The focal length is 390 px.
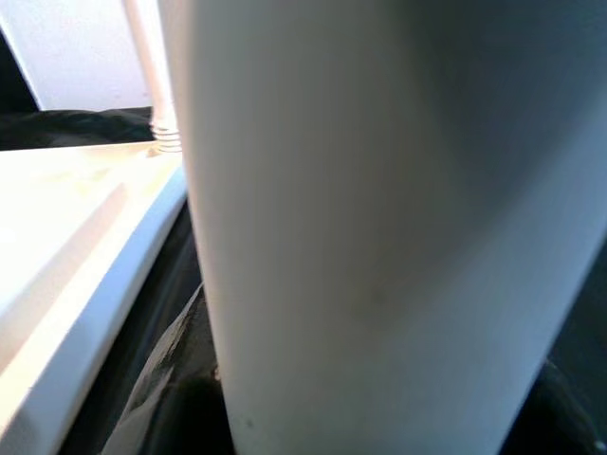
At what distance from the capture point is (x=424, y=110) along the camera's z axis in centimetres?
4.2

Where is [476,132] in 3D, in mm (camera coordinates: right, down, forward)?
(19, -10, 43)

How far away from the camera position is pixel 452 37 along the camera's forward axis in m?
0.038

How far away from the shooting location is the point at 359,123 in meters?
0.043

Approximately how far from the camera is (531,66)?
0.134 feet

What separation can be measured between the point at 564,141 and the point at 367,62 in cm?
2.6

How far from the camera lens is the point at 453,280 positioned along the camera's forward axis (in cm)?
5.0

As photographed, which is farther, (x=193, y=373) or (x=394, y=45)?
(x=193, y=373)

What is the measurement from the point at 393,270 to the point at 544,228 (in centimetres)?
2.1

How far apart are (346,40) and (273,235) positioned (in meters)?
0.024

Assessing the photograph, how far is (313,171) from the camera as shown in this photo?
0.045m

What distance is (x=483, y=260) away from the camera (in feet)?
0.164

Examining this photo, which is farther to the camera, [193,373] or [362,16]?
[193,373]

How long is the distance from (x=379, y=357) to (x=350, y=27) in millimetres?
43

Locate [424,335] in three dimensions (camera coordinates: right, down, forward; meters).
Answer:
(0.017, 0.016, 0.054)

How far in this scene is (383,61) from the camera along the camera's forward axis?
40 millimetres

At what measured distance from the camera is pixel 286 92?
4.3 cm

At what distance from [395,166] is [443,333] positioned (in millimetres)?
26

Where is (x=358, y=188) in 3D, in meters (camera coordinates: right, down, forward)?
(0.006, -0.004, 0.045)
